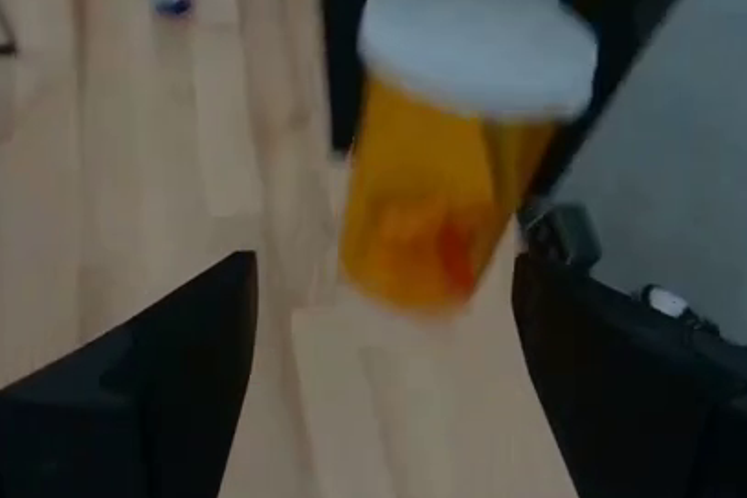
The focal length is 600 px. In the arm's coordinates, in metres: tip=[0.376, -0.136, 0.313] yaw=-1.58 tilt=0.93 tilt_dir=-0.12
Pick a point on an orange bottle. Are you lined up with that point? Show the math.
Orange bottle: pixel (439, 149)
Spot straight below the gripper: (284, 483)
Offset right in the image ≈ 0.007 m
Offset up in the image ≈ 0.022 m
Image right, in the arm's axes = (cos(yaw), sin(yaw)) = (cos(-1.58), sin(-1.58)) = (-0.009, -1.000)
Image up, in the arm's axes = (-sin(yaw), cos(yaw)) = (1.000, -0.009)
Move = offset right × image right + offset up × image up = 0.007 × (-0.009, -1.000) + 0.022 × (1.000, -0.009) = (0.022, -0.007) m
Target = tip + move = (0.376, -0.136) + (0.022, -0.007) = (0.398, -0.143) m
Distance to move = √(0.022² + (-0.007)²) = 0.023 m
Lined up (within 0.02 m)? 0.023 ≥ 0.02, so no
